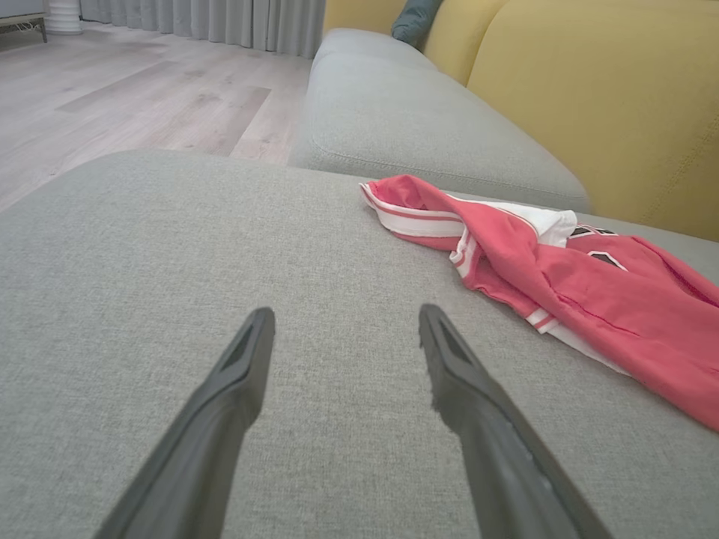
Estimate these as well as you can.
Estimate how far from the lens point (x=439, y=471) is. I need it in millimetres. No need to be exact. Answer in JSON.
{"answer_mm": 172}

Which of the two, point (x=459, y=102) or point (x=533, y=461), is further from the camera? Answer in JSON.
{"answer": "point (x=459, y=102)"}

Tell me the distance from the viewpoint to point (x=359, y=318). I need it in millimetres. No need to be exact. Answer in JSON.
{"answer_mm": 236}

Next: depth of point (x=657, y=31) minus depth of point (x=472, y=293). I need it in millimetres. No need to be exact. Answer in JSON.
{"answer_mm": 404}

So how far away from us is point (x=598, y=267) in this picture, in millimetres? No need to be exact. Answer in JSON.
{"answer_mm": 275}

